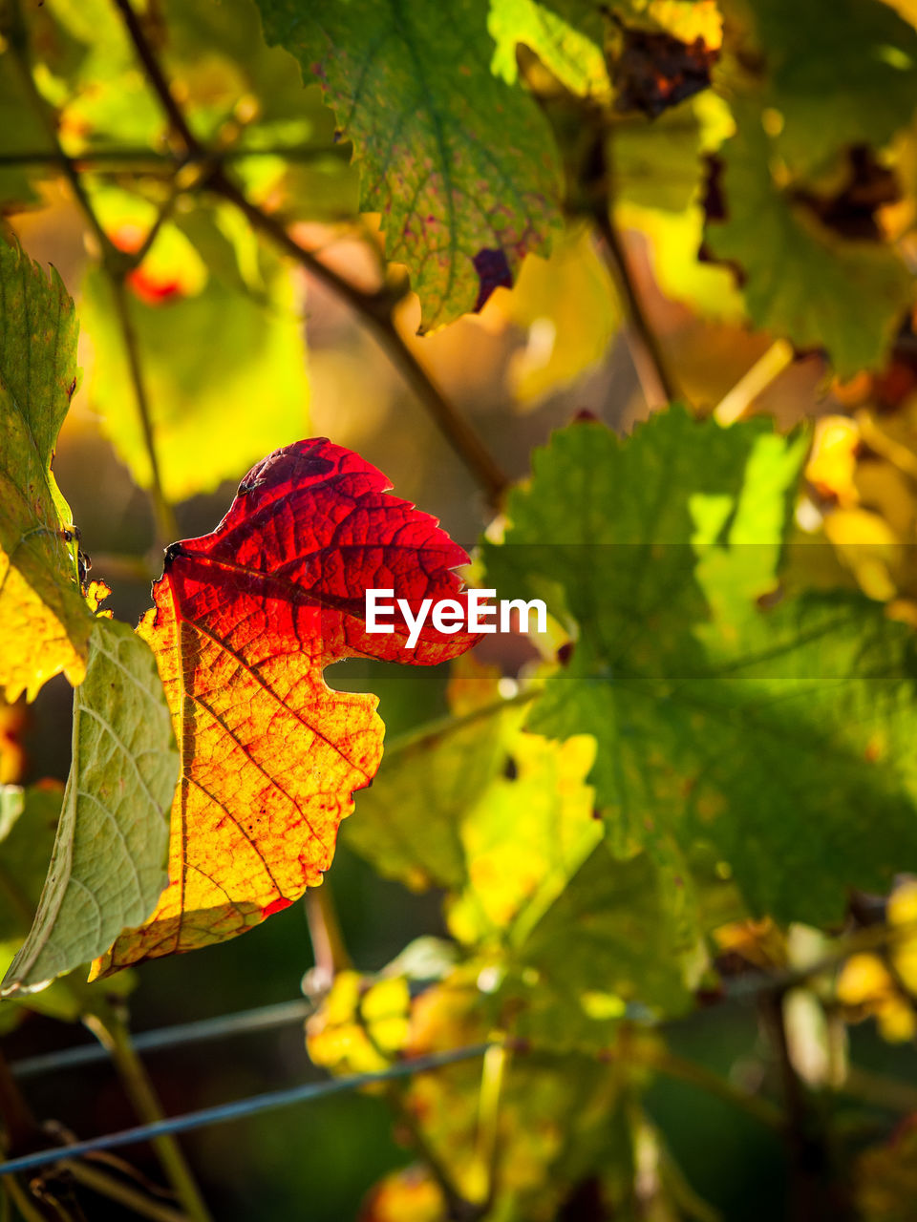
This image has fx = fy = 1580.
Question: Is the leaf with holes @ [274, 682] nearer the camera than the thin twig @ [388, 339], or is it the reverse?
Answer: The leaf with holes.

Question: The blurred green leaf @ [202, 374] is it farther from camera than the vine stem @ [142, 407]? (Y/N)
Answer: Y.

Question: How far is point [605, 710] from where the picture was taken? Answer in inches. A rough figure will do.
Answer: 16 in.

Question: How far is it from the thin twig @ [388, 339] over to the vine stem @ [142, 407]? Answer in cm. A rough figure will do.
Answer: 8 cm.

